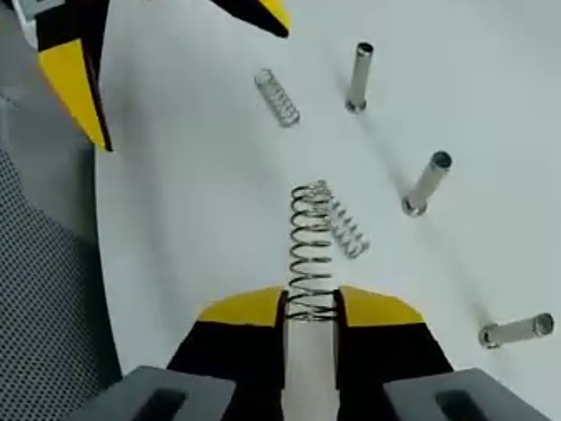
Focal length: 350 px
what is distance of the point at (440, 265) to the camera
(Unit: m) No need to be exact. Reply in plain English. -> From the viewpoint of this photo, the point at (440, 265) is 0.20 m away.
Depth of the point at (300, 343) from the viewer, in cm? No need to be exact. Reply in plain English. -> The camera sees the point at (300, 343) at a depth of 19 cm.
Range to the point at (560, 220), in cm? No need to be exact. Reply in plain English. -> In this image, the depth of the point at (560, 220) is roughly 21 cm.
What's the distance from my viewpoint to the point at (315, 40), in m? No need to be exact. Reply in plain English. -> From where the picture was taken, the point at (315, 40) is about 0.29 m away.
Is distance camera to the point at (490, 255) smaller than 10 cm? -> nope
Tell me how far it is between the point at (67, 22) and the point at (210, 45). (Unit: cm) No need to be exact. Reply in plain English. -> Taking depth into account, the point at (67, 22) and the point at (210, 45) are 20 cm apart.
